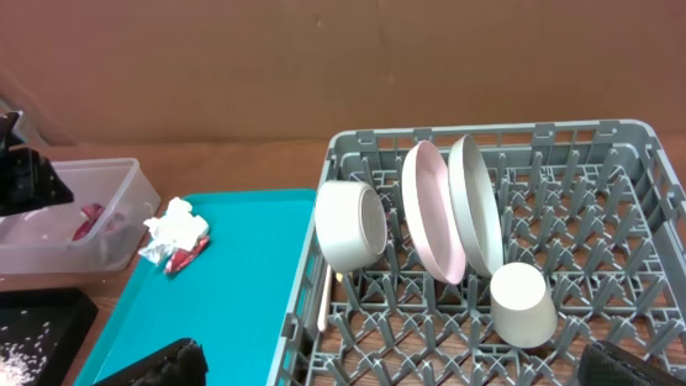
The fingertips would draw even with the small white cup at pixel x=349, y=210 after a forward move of 0.34m.
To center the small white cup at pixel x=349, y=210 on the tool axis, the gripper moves 0.05m left and 0.11m down.
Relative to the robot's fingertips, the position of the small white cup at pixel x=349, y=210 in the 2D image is higher.
